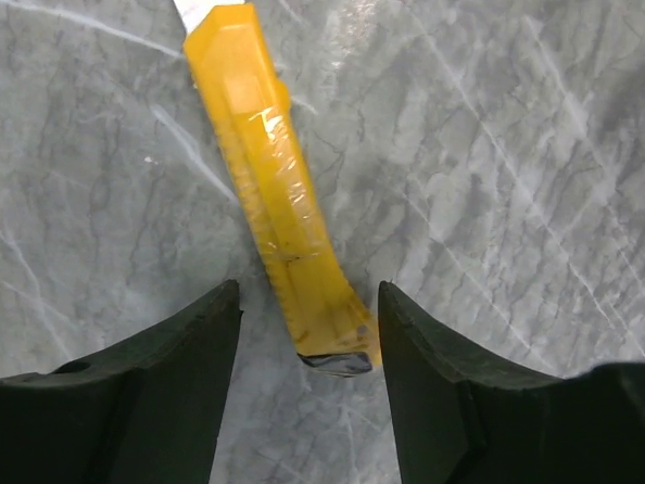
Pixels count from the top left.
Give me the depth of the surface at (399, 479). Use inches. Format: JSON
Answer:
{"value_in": 8}
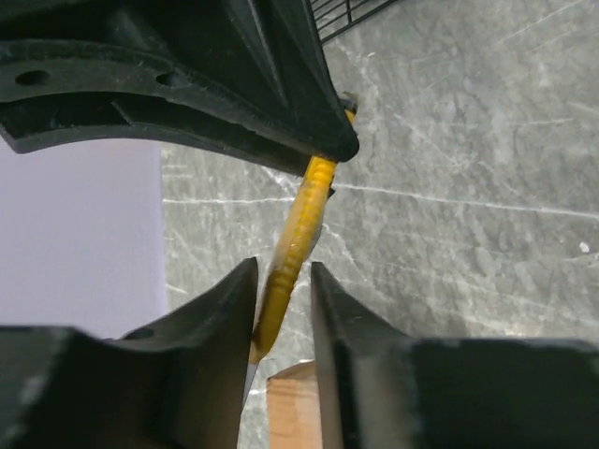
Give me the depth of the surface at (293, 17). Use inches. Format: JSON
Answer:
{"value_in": 5}
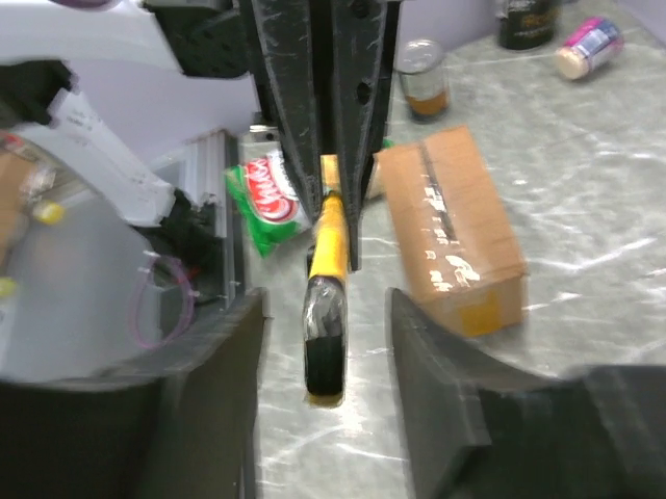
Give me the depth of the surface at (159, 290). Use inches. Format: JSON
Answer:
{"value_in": 28}
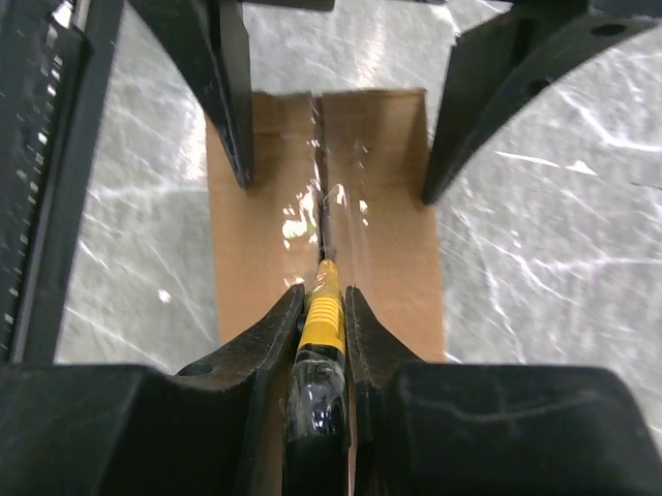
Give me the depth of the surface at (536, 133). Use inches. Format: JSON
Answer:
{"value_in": 15}
